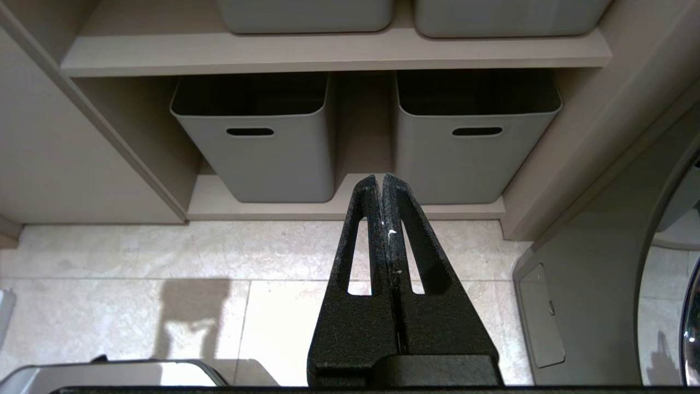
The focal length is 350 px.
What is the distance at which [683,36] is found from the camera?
1.154ft

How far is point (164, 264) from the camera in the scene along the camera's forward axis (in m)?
0.786

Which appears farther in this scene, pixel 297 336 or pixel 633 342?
pixel 297 336

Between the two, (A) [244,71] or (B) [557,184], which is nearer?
(A) [244,71]

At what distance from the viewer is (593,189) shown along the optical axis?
51.3cm

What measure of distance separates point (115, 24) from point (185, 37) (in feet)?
0.384

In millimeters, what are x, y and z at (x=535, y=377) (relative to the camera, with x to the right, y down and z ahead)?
(337, 331, 646)

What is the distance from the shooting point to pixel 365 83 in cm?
99.1

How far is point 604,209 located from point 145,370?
0.623 m

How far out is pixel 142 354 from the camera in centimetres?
69.4

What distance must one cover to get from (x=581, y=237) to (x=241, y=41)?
54.7 centimetres

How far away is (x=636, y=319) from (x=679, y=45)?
0.294 m

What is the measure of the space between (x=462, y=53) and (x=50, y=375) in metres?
0.664

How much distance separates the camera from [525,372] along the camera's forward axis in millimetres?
667

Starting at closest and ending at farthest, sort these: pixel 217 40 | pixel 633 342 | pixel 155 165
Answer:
pixel 633 342, pixel 217 40, pixel 155 165

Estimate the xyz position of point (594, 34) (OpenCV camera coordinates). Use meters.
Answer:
(0.310, -0.209, 0.449)

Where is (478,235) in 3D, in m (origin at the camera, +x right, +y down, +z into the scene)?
(0.285, 0.085, 0.803)

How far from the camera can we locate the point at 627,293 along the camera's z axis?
40.8 cm

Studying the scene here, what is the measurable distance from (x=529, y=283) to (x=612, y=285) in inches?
9.54

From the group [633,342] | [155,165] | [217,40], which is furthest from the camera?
[155,165]

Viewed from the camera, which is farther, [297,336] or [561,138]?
[297,336]

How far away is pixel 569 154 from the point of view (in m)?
0.530

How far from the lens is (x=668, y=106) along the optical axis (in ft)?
1.320
